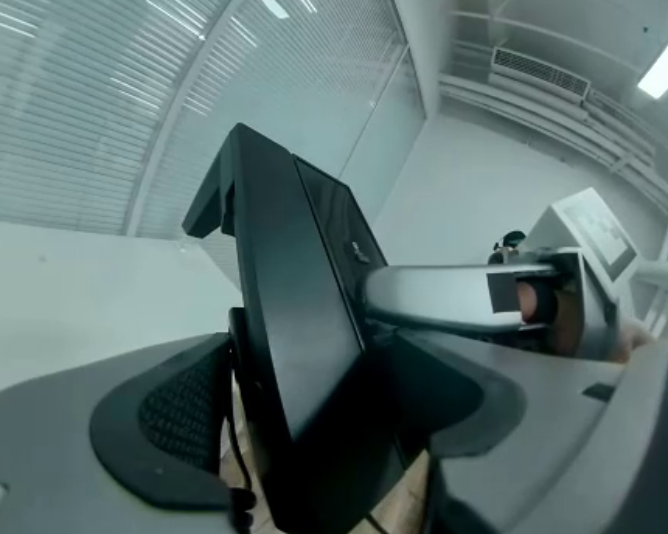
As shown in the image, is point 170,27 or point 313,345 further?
point 170,27

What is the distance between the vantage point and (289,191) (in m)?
0.109

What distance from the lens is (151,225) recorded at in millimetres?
703

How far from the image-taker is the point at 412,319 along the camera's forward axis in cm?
9.4

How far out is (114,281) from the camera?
465 millimetres

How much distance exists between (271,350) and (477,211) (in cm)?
268.2

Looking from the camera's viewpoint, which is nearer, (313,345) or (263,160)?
(313,345)

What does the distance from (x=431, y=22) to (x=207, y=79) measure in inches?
77.19

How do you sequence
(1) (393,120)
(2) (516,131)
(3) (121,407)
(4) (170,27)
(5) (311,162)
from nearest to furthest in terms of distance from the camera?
(3) (121,407)
(4) (170,27)
(5) (311,162)
(1) (393,120)
(2) (516,131)

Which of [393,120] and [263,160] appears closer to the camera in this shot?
[263,160]

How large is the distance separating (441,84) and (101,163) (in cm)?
297.0

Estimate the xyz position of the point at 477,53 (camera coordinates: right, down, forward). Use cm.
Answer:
(159.4, -212.2, 163.7)

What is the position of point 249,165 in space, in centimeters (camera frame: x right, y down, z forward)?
(-4.0, -4.7, 9.8)

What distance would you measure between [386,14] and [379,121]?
2.459ft

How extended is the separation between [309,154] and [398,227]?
1.546 metres

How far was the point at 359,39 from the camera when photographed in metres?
0.910

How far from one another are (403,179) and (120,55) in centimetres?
254.6

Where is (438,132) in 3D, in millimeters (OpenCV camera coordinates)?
(1241, -1483, 2301)

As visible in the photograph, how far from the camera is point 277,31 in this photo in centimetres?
59.7

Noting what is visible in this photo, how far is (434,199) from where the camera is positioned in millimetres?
2343

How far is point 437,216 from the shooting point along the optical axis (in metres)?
2.339

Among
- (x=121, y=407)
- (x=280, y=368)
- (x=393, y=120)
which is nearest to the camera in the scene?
(x=121, y=407)

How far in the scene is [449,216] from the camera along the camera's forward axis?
2.303m
